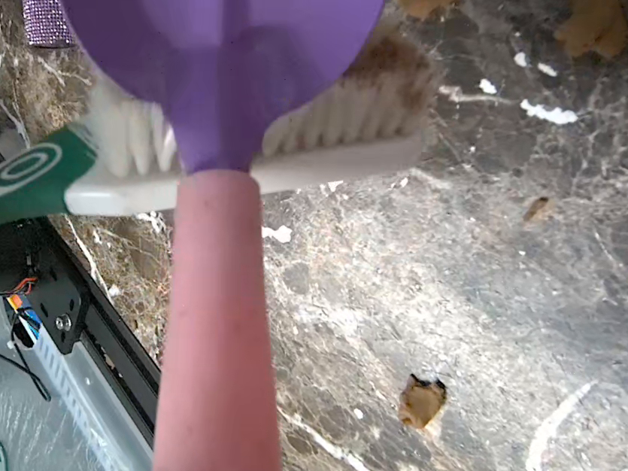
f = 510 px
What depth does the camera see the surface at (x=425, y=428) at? 9.4 inches.
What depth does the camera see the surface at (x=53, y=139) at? 4.7 inches.
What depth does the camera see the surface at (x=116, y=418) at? 14.8 inches.
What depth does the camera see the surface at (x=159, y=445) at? 3.3 inches.
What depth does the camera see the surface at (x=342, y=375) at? 10.2 inches.
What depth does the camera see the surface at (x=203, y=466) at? 3.1 inches.
